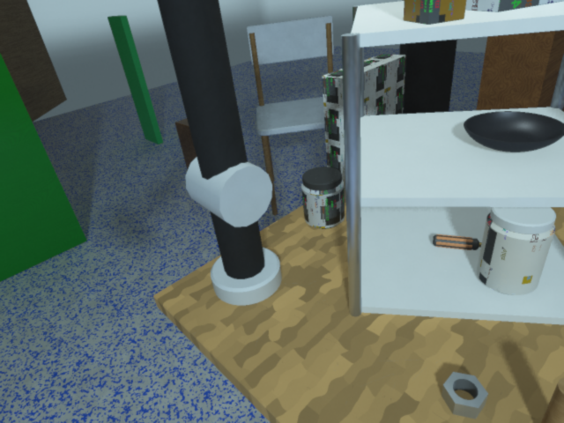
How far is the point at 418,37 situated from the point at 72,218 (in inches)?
75.95

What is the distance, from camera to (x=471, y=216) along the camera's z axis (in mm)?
700

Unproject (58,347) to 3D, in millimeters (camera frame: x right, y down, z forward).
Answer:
(-804, 490, 1389)

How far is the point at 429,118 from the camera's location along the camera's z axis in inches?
25.48

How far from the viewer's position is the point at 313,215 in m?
0.723

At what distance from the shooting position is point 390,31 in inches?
13.96

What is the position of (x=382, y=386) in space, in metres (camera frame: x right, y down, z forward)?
(0.118, 0.205, 0.452)

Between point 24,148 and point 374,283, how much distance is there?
1692 millimetres

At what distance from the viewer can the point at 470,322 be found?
515 millimetres

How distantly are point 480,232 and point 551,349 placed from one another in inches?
9.10

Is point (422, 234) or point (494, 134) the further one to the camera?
point (422, 234)

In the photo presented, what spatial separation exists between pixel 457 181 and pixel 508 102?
58.56 inches

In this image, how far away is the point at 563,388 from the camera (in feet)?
1.142

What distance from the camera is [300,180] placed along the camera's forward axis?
229.3 cm

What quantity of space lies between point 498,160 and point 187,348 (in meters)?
1.153

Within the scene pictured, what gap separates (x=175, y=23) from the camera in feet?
1.327

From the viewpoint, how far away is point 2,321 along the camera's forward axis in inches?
60.63

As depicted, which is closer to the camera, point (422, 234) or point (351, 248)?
point (351, 248)

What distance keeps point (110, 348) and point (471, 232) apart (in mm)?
1243

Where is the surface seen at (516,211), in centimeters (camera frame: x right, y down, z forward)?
(30.2, -0.1, 49.6)

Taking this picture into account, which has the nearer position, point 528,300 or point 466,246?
point 528,300

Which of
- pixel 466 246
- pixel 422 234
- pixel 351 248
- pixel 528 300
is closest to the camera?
pixel 351 248

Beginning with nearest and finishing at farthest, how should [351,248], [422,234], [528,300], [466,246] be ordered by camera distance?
[351,248], [528,300], [466,246], [422,234]
